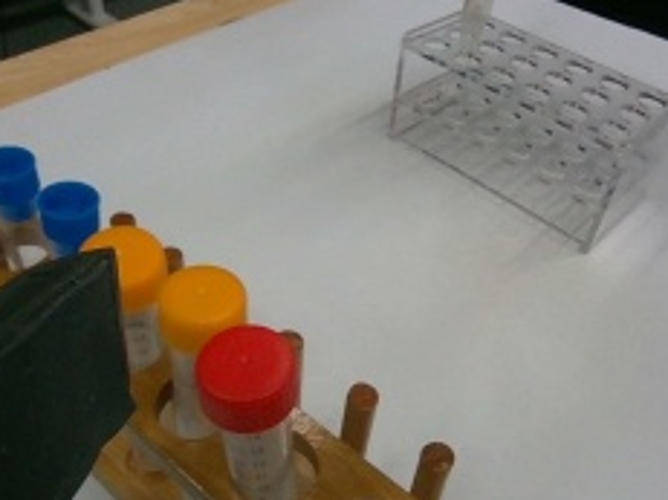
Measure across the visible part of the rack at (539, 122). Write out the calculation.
Real size ≈ 10.0 cm
Edges: (486, 190), (557, 48)
Apparent size = √((557 − 486)² + (190 − 48)²) = 159 px
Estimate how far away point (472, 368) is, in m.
0.29
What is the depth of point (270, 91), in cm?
46.0
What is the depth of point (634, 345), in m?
0.31
